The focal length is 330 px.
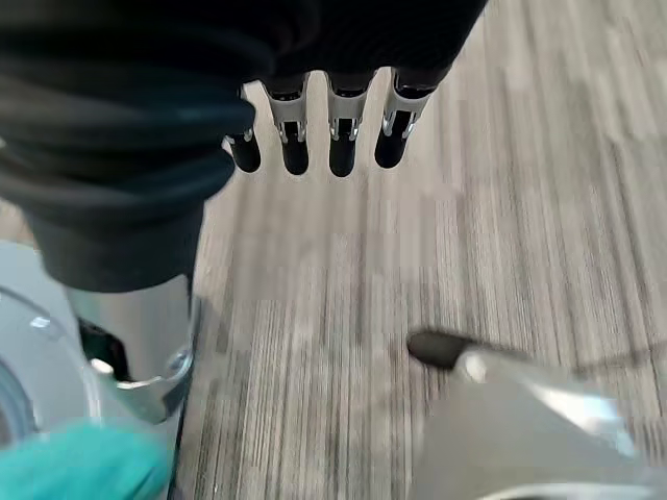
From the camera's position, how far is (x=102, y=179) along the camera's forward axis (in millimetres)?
72

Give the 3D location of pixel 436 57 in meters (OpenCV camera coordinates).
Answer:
(0.028, -0.050, 0.079)

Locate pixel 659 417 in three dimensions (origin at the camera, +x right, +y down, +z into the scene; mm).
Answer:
(521, 232, 487)

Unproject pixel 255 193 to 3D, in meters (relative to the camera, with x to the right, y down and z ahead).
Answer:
(-0.138, -0.162, 0.735)

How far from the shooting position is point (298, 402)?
1.976 ft

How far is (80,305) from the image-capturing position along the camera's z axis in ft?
0.230

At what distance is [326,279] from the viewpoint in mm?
663

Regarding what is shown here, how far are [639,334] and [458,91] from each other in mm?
603

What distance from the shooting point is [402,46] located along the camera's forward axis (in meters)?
0.079

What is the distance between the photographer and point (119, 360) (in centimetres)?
8.8

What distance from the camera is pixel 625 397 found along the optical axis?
51.6 centimetres

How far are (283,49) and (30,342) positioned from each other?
468 mm

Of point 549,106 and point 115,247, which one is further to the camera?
point 549,106

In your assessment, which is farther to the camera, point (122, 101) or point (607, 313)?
point (607, 313)

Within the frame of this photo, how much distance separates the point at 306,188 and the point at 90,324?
2.217ft

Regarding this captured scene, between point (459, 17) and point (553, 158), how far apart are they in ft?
2.469

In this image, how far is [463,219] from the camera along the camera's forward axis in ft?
2.200

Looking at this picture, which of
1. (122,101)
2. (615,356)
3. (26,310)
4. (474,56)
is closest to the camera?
(122,101)

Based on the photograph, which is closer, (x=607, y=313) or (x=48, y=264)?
(x=48, y=264)

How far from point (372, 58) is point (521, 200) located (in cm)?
69.6

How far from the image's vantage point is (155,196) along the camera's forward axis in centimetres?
5.8

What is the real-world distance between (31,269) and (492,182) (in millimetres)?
777

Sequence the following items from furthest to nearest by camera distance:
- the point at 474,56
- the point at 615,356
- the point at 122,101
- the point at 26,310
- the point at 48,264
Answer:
the point at 474,56, the point at 615,356, the point at 26,310, the point at 48,264, the point at 122,101
